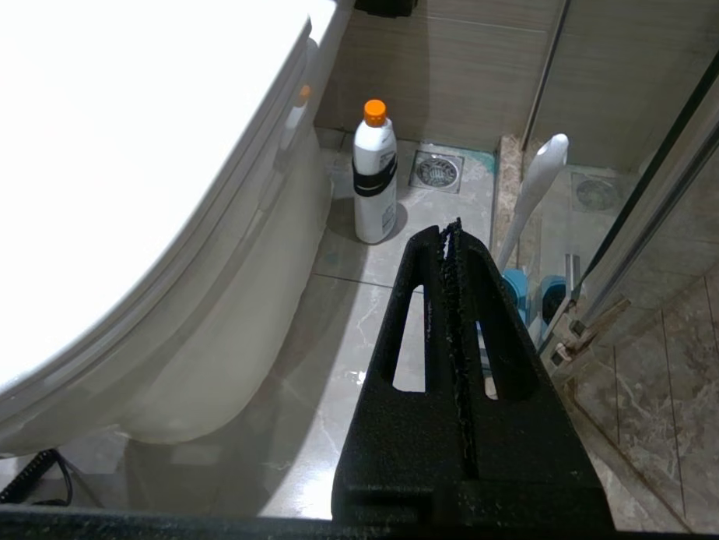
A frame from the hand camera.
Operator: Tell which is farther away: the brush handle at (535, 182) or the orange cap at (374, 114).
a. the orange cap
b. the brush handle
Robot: a
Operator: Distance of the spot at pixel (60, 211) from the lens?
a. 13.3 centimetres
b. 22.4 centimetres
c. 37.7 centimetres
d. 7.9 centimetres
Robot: c
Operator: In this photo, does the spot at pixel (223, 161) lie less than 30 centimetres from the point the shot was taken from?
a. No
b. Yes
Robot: a
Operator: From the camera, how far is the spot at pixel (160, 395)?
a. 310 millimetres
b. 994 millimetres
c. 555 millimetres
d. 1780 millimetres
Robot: c
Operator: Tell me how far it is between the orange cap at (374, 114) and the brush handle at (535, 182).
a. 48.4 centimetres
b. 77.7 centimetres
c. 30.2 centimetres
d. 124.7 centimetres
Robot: c
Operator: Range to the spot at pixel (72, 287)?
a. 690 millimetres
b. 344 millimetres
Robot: b
